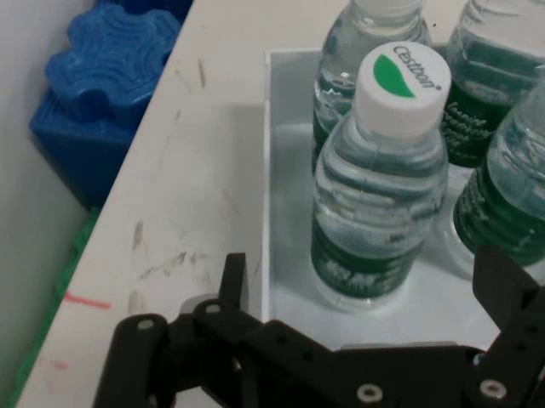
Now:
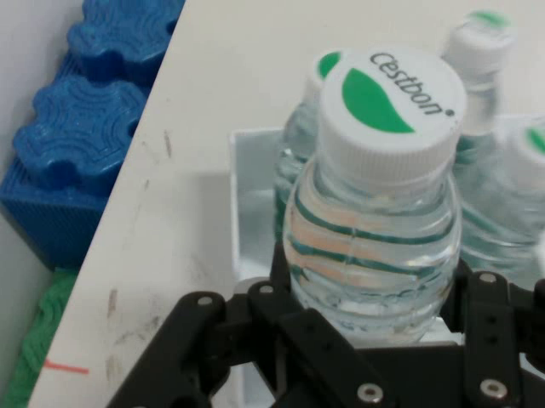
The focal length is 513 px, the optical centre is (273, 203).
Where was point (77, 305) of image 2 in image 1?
[102, 236]
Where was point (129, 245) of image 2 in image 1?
[157, 177]
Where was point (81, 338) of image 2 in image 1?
[104, 270]
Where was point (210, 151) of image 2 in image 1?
[247, 82]
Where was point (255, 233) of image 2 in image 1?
[290, 170]
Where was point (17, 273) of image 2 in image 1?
[52, 209]
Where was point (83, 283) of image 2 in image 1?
[109, 214]
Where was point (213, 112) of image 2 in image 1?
[252, 40]
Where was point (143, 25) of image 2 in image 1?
out of view
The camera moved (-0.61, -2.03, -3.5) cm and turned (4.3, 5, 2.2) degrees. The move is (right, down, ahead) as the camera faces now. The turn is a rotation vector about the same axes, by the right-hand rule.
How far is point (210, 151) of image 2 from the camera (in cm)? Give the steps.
Same point in image 1: (247, 82)
Lens distortion: small
Corrected for the turn = (247, 82) rotated by (-4.3, -5, -2.2) degrees = (199, 123)
Disparity in y = 123 - 151 = -28 px
Pixels from centre = 123 - 203 = -80 px
Depth = (focal length · move down - pixels from centre · move ahead) / disparity = (513 · (-2.03) - (-80) · (-3.5)) / (-28) = (-1041.39 - 280) / (-28) = -1321.39 / (-28) = 47.2 cm
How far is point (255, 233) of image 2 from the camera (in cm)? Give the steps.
Same point in image 1: (290, 170)
Lens distortion: small
Corrected for the turn = (290, 170) rotated by (-4.3, -5, -2.2) degrees = (245, 209)
Disparity in y = 209 - 233 = -24 px
Pixels from centre = 209 - 203 = 6 px
Depth = (focal length · move down - pixels from centre · move ahead) / disparity = (513 · (-2.03) - 6 · (-3.5)) / (-24) = (-1041.39 - (-21)) / (-24) = -1020.39 / (-24) = 42.5 cm
